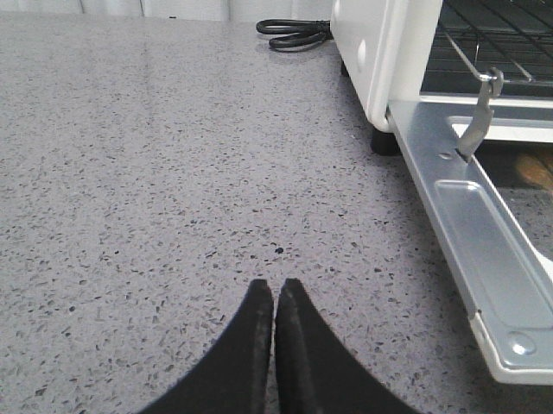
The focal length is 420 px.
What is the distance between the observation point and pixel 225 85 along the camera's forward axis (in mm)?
393

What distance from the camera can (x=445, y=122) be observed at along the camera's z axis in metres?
0.230

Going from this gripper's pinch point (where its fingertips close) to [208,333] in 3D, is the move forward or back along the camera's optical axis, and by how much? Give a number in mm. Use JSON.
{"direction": "forward", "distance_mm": 50}

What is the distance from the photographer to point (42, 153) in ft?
0.911

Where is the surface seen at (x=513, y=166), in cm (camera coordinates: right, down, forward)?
(15.0, -1.5, 27.2)

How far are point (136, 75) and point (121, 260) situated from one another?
0.846 feet

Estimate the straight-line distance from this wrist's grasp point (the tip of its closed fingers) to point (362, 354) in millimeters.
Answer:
61

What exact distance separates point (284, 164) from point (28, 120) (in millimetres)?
195

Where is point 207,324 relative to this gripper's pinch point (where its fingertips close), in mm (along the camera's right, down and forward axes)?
(-27, 21, 53)

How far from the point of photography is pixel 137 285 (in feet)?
0.609

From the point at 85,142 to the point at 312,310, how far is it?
0.811 feet

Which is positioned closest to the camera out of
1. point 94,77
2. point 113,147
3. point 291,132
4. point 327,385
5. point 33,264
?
point 327,385

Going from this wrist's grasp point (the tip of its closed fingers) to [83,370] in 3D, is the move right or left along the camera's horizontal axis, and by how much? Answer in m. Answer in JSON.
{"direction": "left", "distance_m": 0.068}

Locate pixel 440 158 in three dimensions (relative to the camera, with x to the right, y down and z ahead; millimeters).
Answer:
(76, -15, 200)

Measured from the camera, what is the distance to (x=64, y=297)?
0.180m

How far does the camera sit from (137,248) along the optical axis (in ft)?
0.671

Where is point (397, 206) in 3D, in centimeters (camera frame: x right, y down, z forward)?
(6.6, 0.9, 23.6)

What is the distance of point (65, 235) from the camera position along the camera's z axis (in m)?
0.212

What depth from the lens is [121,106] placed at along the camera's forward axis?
342mm

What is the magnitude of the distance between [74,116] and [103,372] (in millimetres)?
229

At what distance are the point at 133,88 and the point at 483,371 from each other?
337mm

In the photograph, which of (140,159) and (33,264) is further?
(140,159)

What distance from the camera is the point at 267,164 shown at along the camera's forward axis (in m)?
0.275

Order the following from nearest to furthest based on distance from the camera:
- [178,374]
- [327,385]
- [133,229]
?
1. [327,385]
2. [178,374]
3. [133,229]

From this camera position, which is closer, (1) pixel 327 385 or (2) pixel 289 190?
(1) pixel 327 385

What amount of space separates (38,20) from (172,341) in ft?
1.809
